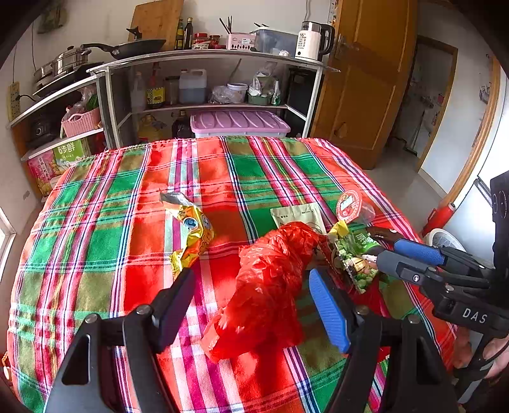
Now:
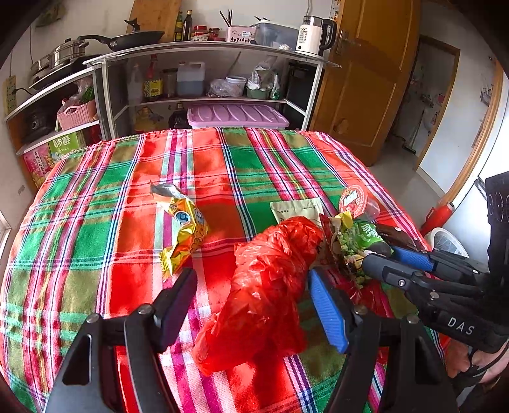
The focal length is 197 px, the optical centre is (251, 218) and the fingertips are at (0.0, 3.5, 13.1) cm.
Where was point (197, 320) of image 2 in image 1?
[205, 315]
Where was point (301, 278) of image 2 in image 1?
[299, 276]
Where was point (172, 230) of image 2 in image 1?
[181, 234]
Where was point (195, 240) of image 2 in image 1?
[203, 243]
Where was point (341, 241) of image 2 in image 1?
[339, 246]
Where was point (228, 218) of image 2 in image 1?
[233, 224]
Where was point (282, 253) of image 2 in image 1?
[282, 253]
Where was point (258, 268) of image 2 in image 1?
[260, 266]
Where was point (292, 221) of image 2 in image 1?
[290, 226]
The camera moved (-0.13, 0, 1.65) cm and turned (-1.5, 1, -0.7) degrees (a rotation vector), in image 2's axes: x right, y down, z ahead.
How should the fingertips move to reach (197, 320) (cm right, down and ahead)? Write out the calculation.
In image 1: (205, 315)
Lens distortion: noticeable, but triangulation still works here
Corrected for the turn = (205, 315) rotated by (1.5, -1, 0.7) degrees = (201, 308)
Shift in y = 308 - 320 = -12 px
Pixels from centre = 308 - 218 = 90 px
Depth = (focal length * move down - pixels from centre * move ahead) / shift = (197 * 0 - 90 * 1.65) / (-12) = (0 - 148.5) / (-12) = -148.5 / (-12) = 12.4 cm
Right of the camera ≈ -3.9 cm
Down from the camera ≈ 7.4 cm
From the fingertips = (right, down, depth) - fingertips = (-3.9, 7.4, 12.4) - (0.0, 3.5, 13.1) = (-3.9, 3.9, -0.7) cm
If I closed now, would that point be between the fingertips? no
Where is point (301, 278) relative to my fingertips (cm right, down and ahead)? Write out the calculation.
In image 1: (299, 276)
Lens distortion: small
Corrected for the turn = (299, 276) rotated by (1.5, -1, 0.7) degrees = (294, 271)
Shift in x = 294 - 301 = -7 px, too small to triangulate
Depth by eye ≈ 11.2 cm
Right of the camera ≈ 3.0 cm
Down from the camera ≈ 3.6 cm
From the fingertips = (right, down, depth) - fingertips = (3.0, 3.6, 11.2) - (0.0, 3.5, 13.1) = (3.0, 0.1, -1.9) cm
If I closed now, would that point be between the fingertips? maybe
